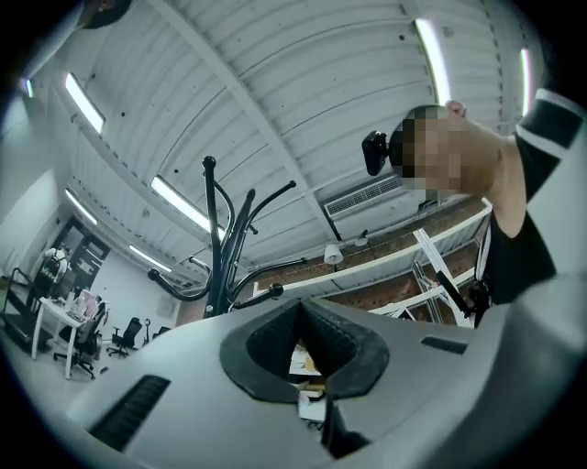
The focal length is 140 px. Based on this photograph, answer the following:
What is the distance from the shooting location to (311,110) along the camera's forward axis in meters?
1.07

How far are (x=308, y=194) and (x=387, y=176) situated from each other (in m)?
1.11

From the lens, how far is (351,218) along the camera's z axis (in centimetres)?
171.2

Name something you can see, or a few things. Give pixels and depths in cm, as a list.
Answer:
- coat rack (215, 256): 22.5 cm

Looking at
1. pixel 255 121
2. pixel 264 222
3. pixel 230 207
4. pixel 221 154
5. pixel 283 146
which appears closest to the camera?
pixel 230 207

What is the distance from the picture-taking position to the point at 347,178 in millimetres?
1638

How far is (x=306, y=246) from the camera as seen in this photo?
267.7cm

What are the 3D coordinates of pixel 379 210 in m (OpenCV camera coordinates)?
(1.073, -0.287, 1.609)

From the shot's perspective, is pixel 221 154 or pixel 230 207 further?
pixel 221 154

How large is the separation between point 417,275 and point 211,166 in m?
2.00

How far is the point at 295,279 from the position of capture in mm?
2281

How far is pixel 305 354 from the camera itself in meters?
1.18

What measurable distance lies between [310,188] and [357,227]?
0.88 metres

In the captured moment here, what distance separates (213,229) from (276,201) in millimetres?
1706

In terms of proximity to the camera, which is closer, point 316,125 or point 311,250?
point 316,125

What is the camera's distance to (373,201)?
5.284ft

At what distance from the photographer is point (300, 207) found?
6.463 ft

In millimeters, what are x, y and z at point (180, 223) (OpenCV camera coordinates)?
(-1898, -142, 1900)
